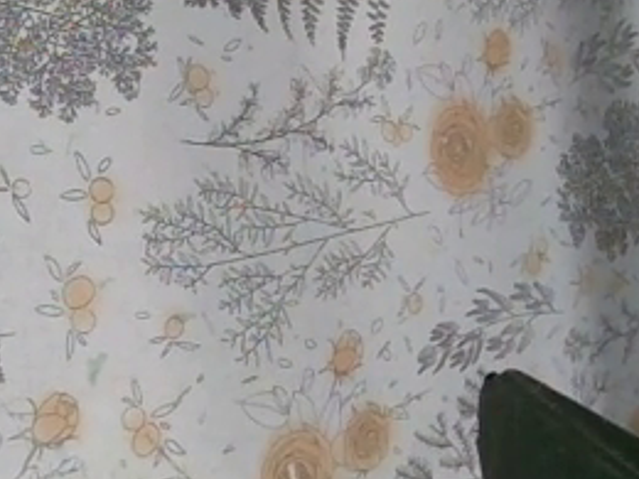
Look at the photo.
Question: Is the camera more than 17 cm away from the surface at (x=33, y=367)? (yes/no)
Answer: Yes.

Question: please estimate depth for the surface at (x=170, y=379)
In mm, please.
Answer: Approx. 386 mm.

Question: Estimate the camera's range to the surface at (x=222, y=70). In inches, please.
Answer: Approx. 15.9 in.

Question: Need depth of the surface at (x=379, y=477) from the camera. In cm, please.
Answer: Approx. 46.3 cm.

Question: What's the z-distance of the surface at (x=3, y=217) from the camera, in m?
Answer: Approx. 0.340 m.

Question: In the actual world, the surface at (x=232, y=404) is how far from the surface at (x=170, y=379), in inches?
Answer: Approx. 1.2 in.

